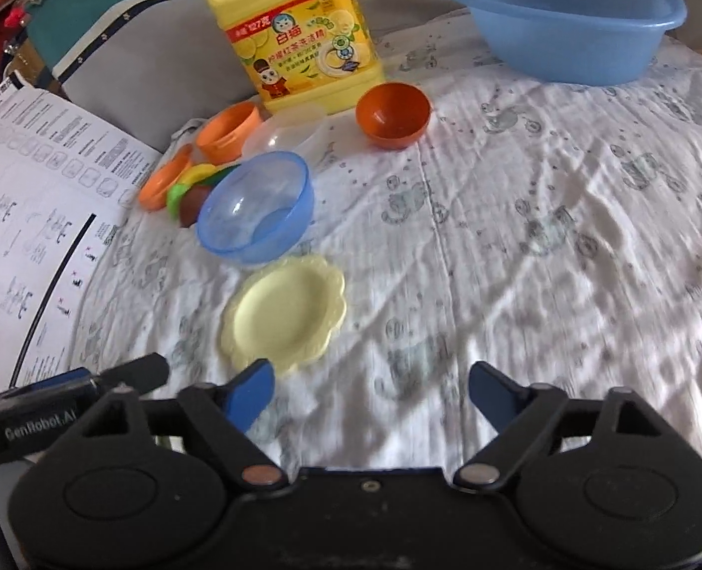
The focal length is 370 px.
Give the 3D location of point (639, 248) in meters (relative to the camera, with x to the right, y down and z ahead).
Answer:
(0.181, -0.022, 0.180)

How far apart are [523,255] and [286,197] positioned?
0.215 metres

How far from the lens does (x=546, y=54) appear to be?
261mm

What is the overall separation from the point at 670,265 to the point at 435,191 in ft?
0.595

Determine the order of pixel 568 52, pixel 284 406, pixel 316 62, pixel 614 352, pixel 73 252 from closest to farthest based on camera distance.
pixel 614 352
pixel 284 406
pixel 568 52
pixel 316 62
pixel 73 252

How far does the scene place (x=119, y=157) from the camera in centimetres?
58.0

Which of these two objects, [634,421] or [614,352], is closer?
[634,421]

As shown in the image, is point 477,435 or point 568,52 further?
point 568,52

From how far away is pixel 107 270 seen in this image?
42.9 cm

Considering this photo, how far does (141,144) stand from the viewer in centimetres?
62.8

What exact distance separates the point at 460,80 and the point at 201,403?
1.275 ft

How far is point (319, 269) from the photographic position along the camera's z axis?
263 mm

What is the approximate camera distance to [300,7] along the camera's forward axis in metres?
0.295

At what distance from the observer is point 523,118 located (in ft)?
0.923

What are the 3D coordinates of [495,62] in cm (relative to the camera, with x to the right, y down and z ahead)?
(16.2, -25.5, 34.4)

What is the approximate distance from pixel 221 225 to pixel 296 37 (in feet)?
0.710

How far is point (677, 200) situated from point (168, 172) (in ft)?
1.947

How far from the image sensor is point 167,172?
0.481m

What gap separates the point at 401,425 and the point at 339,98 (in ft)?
1.146

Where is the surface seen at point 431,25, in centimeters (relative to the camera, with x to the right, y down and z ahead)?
(10.2, -34.4, 39.4)

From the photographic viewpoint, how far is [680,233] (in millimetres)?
170

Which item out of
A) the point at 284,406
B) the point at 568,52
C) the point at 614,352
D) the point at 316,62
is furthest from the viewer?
the point at 316,62

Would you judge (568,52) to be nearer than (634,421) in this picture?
No
